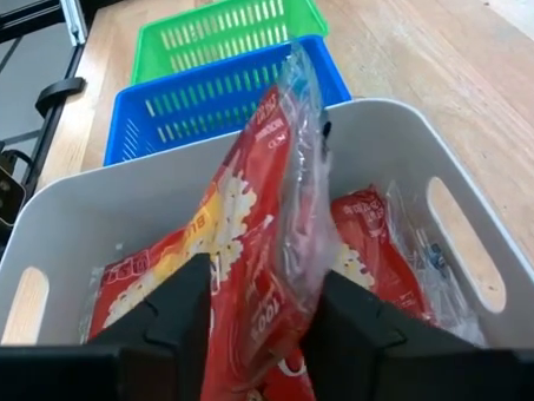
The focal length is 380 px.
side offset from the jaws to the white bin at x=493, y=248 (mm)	81 to the right
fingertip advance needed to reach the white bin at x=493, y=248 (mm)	14
